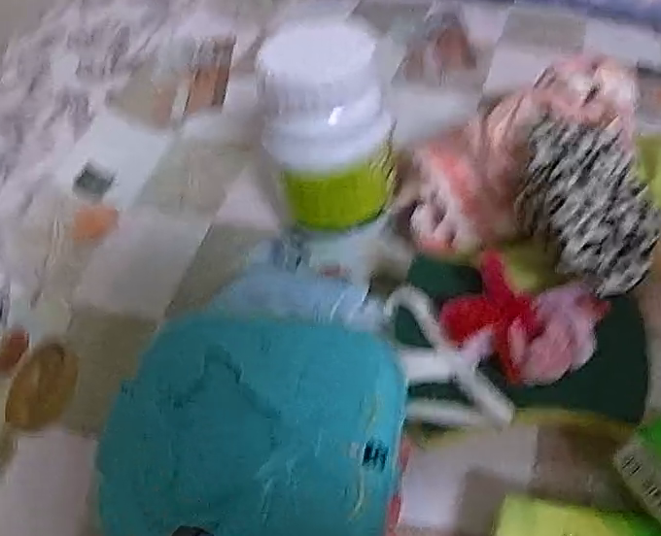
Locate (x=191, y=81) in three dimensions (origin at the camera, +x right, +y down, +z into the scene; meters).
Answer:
(-0.115, -0.149, 0.451)

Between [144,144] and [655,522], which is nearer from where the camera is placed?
[655,522]

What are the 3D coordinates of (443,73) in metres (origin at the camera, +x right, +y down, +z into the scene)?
(0.075, -0.142, 0.409)

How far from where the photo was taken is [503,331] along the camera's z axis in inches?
8.93

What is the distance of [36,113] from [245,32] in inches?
7.87

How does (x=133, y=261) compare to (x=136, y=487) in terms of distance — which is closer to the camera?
(x=136, y=487)

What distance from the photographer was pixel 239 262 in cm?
32.0

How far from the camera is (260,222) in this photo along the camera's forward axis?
0.34 meters

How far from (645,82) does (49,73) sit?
0.54 meters

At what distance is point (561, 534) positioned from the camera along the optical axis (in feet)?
0.62

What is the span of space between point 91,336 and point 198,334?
138 mm

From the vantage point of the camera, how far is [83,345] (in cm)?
30.0

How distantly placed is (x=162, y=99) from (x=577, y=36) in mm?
329

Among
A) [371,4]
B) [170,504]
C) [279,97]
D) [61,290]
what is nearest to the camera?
[170,504]

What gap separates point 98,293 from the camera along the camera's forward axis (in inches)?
12.59

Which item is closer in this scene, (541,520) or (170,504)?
(170,504)

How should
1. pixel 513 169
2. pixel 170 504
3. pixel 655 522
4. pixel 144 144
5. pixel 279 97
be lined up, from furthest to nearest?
1. pixel 144 144
2. pixel 513 169
3. pixel 279 97
4. pixel 655 522
5. pixel 170 504

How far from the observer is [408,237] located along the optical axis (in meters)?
0.31

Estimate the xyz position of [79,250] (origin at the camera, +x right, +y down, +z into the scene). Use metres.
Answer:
(-0.157, -0.016, 0.347)

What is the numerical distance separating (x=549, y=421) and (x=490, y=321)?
0.05 m

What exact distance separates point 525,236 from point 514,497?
4.85 inches

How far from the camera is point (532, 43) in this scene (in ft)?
1.40

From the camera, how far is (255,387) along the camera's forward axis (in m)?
0.17
